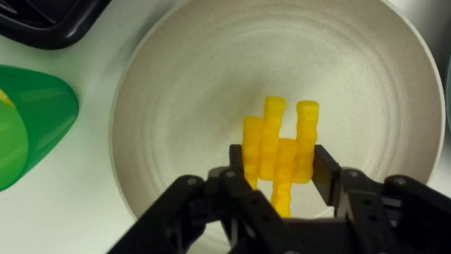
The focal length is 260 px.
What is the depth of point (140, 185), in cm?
21.6
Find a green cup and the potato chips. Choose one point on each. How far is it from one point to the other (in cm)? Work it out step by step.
Green cup: pixel (51, 106), depth: about 16.6 cm
Potato chips: pixel (271, 148), depth: about 15.9 cm
Offset in the image plane: about 14.3 cm
Depth offset = 16.6 - 15.9 = 0.7 cm
Distance = sqrt(offset in the image plane^2 + depth offset^2) = sqrt(14.3^2 + 0.7^2) = 14.3 cm
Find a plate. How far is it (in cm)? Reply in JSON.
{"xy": [197, 88], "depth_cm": 20.9}
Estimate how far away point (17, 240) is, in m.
0.253
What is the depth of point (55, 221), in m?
0.249
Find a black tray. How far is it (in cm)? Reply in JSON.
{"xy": [58, 36], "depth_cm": 17.6}
